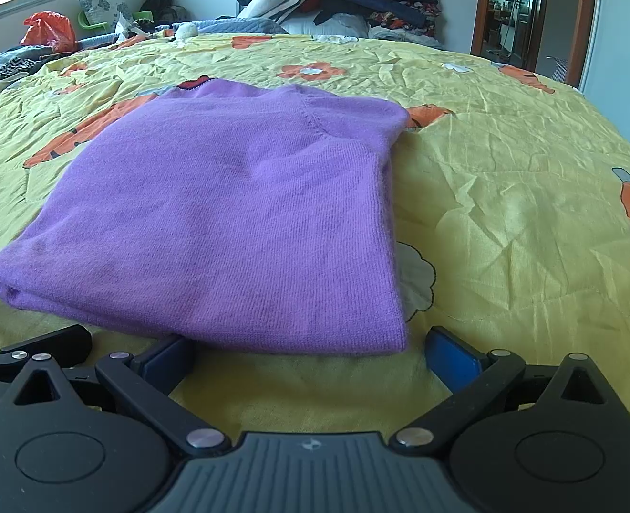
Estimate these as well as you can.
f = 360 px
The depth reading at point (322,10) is 1722 mm.
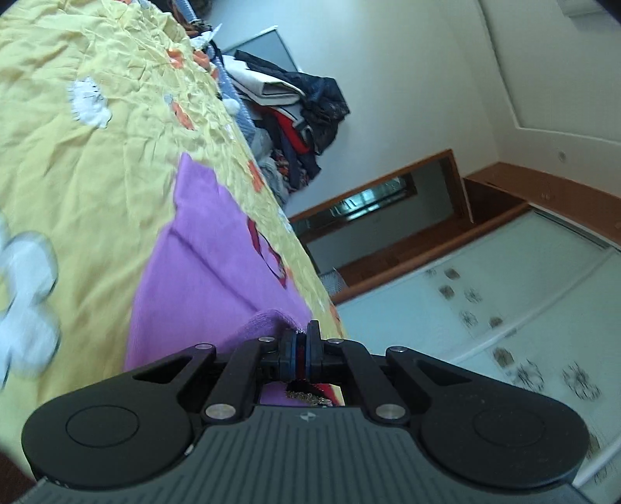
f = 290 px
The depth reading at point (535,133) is 1789 mm.
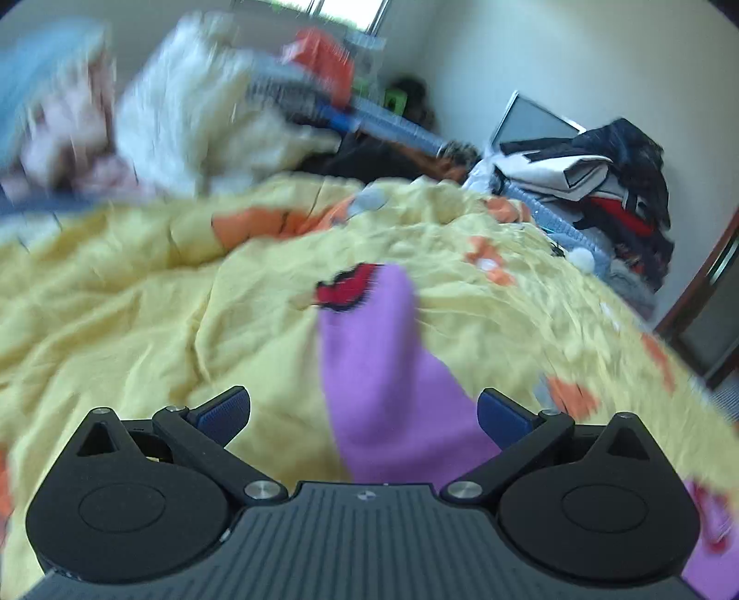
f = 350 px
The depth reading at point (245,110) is 353 mm.
